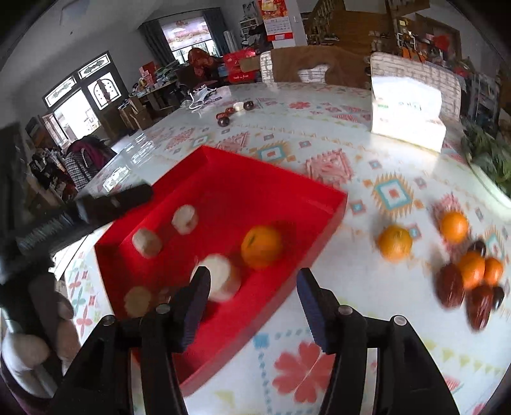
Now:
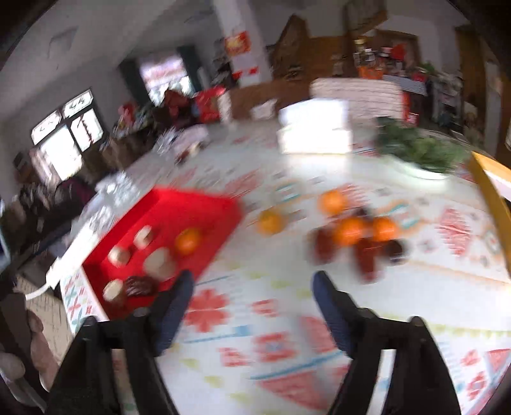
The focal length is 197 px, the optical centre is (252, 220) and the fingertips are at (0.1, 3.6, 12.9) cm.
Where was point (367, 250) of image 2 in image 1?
[486, 298]
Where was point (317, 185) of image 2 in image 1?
[422, 191]
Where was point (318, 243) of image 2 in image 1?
[446, 282]
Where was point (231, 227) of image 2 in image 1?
[331, 233]
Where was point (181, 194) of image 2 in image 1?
[243, 164]
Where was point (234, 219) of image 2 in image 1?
[336, 222]
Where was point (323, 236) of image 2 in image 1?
[456, 277]
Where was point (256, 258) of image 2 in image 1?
[381, 293]
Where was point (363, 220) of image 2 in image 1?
[484, 260]
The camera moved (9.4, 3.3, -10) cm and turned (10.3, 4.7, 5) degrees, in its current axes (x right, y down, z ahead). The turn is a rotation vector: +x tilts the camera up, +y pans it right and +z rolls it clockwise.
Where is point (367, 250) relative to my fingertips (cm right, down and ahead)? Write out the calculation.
In image 1: (486, 298)
Lens distortion: too large to triangulate
Depth ≈ 16.3 cm
Right of the camera ≈ 10.9 cm
Down from the camera ≈ 2.8 cm
From the fingertips = (right, down, depth) - fingertips = (10.9, 2.8, 16.3) - (0.1, 3.6, 12.9) = (10.8, -0.8, 3.4) cm
If I closed now, would that point be between the fingertips? no
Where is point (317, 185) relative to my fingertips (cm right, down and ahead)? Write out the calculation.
In image 1: (422, 191)
Lens distortion: too large to triangulate
Depth ≈ 29.6 cm
Right of the camera ≈ 10.3 cm
Down from the camera ≈ -5.5 cm
From the fingertips = (right, down, depth) - fingertips = (10.3, -5.5, 29.6) - (0.1, 3.6, 12.9) = (10.2, -9.1, 16.7) cm
If I closed now, would that point be between the fingertips? no
